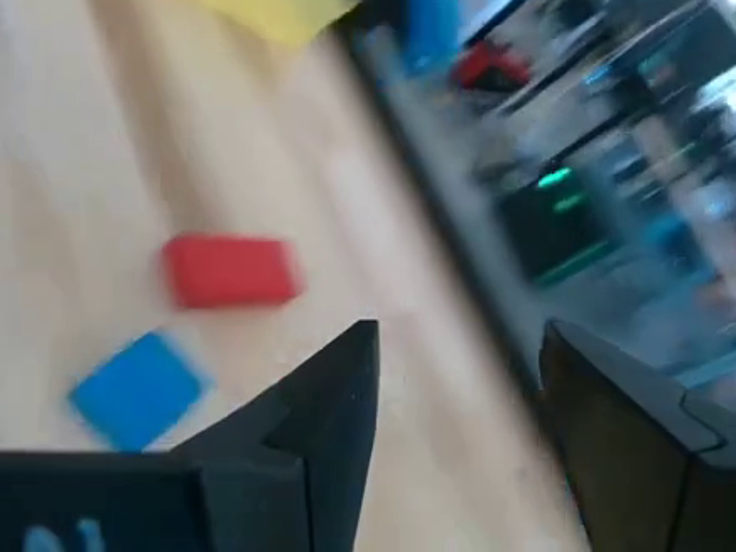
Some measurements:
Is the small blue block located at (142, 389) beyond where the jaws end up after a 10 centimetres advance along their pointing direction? No.
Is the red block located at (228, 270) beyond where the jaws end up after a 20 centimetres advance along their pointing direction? No.
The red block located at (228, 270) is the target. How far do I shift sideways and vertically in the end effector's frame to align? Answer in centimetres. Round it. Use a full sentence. The sideways and vertical offset from the gripper's axis to the red block located at (228, 270) is 9 centimetres to the left and 4 centimetres down.
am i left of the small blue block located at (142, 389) No.
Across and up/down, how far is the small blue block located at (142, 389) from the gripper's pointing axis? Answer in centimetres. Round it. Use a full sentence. The sideways and vertical offset from the gripper's axis to the small blue block located at (142, 389) is 10 centimetres to the left and 6 centimetres down.
